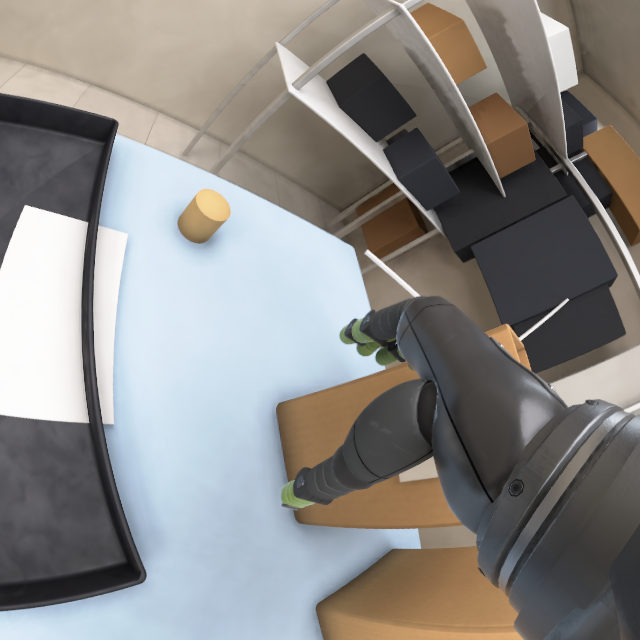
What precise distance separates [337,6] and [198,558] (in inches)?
81.89

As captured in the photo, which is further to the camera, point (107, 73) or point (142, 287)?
point (107, 73)

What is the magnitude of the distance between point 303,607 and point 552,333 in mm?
1451

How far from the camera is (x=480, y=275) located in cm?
179.3

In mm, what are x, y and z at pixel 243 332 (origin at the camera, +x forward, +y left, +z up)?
(406, 103, -17)

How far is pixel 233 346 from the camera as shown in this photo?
15.13 inches

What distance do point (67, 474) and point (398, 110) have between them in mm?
1556

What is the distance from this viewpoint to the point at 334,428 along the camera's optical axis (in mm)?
324

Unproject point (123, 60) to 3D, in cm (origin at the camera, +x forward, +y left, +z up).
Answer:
(100.8, 109.2, 144.3)

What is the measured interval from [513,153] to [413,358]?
158.0cm

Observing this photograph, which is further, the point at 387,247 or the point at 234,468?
the point at 387,247

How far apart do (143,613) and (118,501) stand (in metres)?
0.139

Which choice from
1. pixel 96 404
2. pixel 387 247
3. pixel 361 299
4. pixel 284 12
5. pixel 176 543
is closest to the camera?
pixel 96 404

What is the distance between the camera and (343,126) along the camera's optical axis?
3.236ft

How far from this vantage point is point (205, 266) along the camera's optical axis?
0.396 metres

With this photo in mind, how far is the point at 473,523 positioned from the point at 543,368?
4.917 feet

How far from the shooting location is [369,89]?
1.021 metres

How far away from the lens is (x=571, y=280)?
3.593 feet

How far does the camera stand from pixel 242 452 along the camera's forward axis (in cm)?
33.2

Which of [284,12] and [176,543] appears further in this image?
[284,12]

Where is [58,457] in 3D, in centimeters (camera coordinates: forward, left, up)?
(17.7, 22.6, -11.9)

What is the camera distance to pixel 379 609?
25.2cm

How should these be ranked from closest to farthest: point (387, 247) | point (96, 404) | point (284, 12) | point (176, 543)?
point (96, 404) → point (176, 543) → point (284, 12) → point (387, 247)
